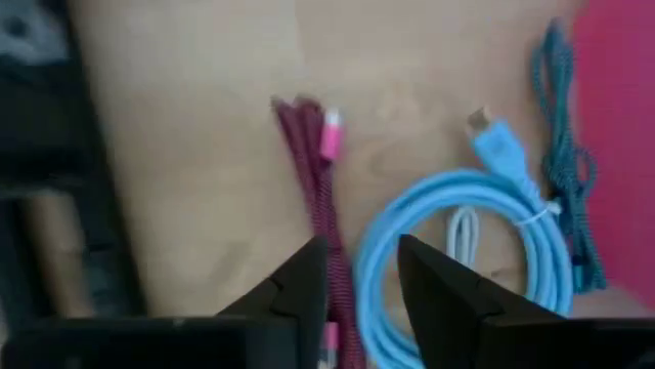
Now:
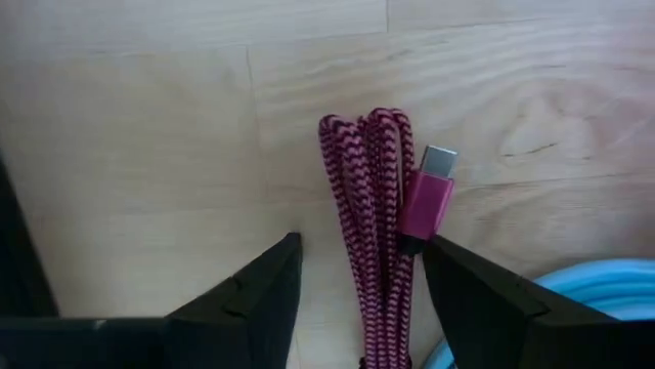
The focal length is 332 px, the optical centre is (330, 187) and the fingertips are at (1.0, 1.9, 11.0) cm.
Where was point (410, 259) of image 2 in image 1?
[329, 172]
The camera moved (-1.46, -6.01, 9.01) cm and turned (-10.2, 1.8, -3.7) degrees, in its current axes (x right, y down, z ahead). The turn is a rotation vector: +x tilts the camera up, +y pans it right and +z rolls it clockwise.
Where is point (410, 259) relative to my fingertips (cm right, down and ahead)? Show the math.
Match in image 1: (329, 172)
Lens distortion: small
Without the rotation = (329, 172) rotated by (10.2, -1.8, 3.7) degrees = (321, 111)
Disparity in y = 111 - 259 = -148 px
Pixels from centre = 111 - 187 = -76 px
Depth = (focal length × move down - pixels from centre × move ahead) / disparity = (332 × (-6.01) - (-76) × 9.01) / (-148) = (-1995.32 - (-684.76)) / (-148) = -1310.56 / (-148) = 8.9 cm
Right of the camera = (x - centre x) × depth / focal length = (410 - 330) × 8.9 / 332 = 2.1 cm
Down from the camera = (y - centre y) × depth / focal length = (259 - 187) × 8.9 / 332 = 1.9 cm
From the fingertips = (right, down, depth) - fingertips = (2.1, 1.9, 8.9) - (1.0, 1.9, 11.0) = (1.1, 0.0, -2.1) cm
Between the fingers? yes
